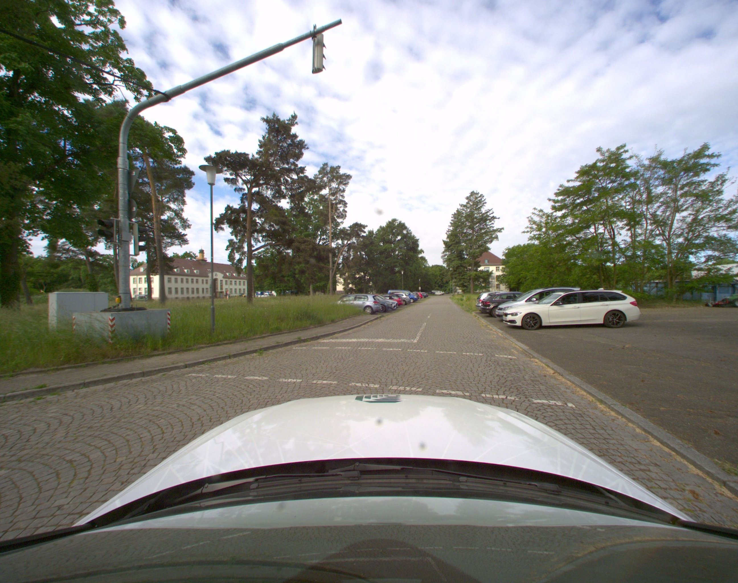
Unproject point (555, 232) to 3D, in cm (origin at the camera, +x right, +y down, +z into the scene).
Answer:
(1209, -380, 1845)

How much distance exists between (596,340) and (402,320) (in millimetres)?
8780

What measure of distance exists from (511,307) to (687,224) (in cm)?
1402

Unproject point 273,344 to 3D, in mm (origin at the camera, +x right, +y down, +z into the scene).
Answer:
(-3098, 1654, 8482)

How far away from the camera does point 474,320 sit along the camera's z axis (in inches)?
597

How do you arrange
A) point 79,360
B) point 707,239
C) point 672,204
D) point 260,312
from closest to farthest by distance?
point 79,360 < point 260,312 < point 707,239 < point 672,204

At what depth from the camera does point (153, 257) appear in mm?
44732

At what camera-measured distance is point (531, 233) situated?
1891 cm

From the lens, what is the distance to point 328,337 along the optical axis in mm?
10494

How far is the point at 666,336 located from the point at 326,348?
10092 mm

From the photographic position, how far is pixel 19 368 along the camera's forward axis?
5505 millimetres

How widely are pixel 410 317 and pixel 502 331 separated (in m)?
7.08

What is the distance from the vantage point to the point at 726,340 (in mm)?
7260

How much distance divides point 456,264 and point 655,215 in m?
61.0

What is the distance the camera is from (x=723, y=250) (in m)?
14.2

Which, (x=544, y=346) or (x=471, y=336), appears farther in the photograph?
(x=471, y=336)

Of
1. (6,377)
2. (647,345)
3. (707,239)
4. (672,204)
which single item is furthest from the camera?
(672,204)

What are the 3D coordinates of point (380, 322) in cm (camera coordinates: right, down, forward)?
(35, 174, 1475)

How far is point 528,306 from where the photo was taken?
36.1 ft

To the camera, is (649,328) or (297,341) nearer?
(297,341)

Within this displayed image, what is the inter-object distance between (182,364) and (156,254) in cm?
5042

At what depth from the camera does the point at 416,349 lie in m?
7.49

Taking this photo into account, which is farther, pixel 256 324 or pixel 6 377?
pixel 256 324
